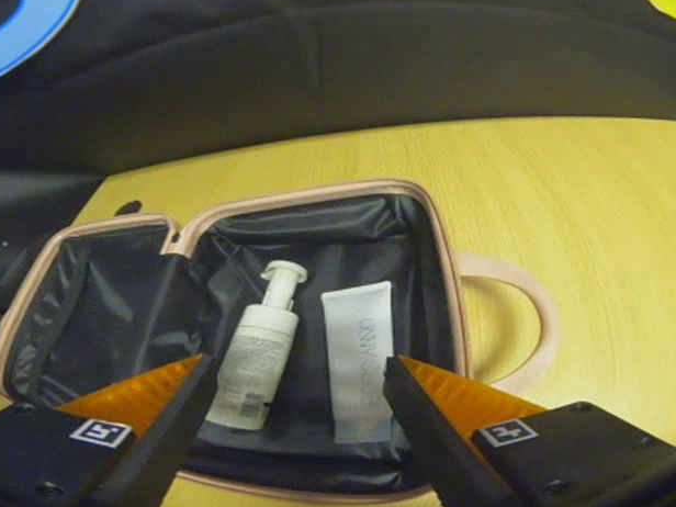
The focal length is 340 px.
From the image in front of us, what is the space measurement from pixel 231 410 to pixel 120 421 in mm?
153

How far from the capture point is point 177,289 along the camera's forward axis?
0.809 feet

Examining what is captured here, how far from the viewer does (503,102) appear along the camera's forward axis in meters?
0.355

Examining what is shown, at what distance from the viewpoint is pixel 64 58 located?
20.7 centimetres

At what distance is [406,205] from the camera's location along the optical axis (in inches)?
10.67

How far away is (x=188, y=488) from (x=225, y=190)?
1.250 ft

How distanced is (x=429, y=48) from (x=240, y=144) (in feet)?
0.984

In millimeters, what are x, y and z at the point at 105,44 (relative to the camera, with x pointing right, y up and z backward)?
(-241, 268, -214)

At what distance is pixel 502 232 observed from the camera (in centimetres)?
29.0

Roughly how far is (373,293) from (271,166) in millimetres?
238

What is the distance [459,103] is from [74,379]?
1.865 feet

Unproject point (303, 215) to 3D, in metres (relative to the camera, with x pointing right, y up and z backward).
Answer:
(-0.030, 0.038, -0.292)

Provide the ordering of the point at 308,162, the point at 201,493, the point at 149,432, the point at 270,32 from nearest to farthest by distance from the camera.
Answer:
the point at 149,432, the point at 201,493, the point at 270,32, the point at 308,162

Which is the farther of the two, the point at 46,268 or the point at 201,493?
the point at 46,268

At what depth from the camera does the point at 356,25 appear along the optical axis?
0.254 metres

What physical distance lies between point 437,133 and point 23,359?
0.607 m

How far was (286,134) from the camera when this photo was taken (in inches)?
16.74

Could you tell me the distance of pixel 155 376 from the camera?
109 mm

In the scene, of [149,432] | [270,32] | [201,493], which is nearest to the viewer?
[149,432]

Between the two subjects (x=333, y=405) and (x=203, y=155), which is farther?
(x=203, y=155)

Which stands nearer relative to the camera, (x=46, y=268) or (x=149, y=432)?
(x=149, y=432)

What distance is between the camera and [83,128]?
332 millimetres

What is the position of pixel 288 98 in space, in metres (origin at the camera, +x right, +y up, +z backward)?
(-0.054, 0.212, -0.356)
